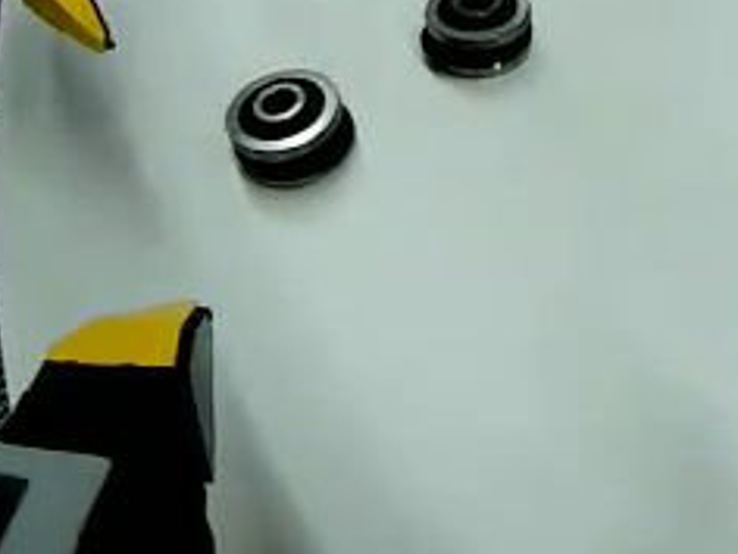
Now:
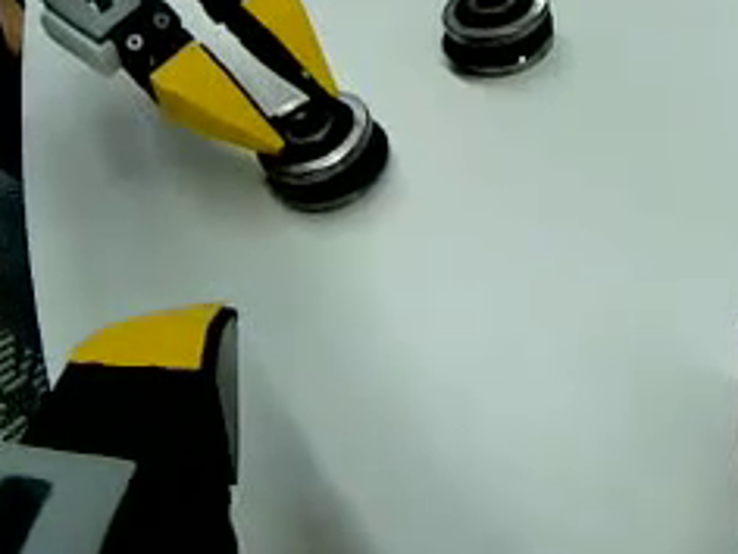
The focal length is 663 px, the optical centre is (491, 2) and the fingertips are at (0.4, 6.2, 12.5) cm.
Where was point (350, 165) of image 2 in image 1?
[317, 147]
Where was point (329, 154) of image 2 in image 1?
[298, 135]
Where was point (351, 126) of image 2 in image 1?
[321, 109]
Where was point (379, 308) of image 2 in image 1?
[344, 298]
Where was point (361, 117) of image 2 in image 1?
[331, 100]
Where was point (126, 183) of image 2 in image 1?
[91, 136]
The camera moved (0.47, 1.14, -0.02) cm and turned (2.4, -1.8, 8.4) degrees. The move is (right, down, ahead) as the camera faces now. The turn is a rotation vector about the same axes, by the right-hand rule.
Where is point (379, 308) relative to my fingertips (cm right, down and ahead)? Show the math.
Same point in image 1: (344, 298)
Lens distortion: too large to triangulate
Depth by eye: about 16.9 cm
Right of the camera: about -3.1 cm
Down from the camera: about 8.5 cm
From the fingertips = (right, down, depth) - fingertips = (-3.1, 8.5, 16.9) - (0.4, 6.2, 12.5) = (-3.5, 2.3, 4.4) cm
Between the fingers? no
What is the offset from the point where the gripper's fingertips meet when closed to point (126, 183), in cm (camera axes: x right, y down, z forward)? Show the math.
Same point in image 1: (91, 136)
Lens distortion: too large to triangulate
Depth by eye: about 23.2 cm
Right of the camera: about -14.8 cm
Down from the camera: about 7.3 cm
From the fingertips = (right, down, depth) - fingertips = (-14.8, 7.3, 23.2) - (0.4, 6.2, 12.5) = (-15.2, 1.1, 10.7) cm
Between the fingers? no
